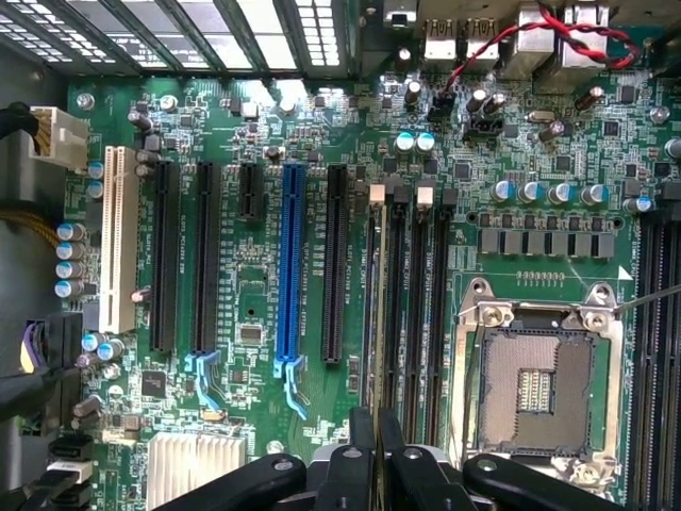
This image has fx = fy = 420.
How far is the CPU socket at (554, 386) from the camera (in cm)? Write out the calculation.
True size ≈ 7.8 cm
Opposite edges: (453, 382), (621, 389)
Apparent size = √((621 - 453)² + (389 - 382)²) = 168 px
Depth = focal length × true size / apparent size = 420 × 7.8 / 168 = 19.5 cm
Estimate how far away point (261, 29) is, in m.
0.161
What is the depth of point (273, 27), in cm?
15.9
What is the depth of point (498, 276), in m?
0.196
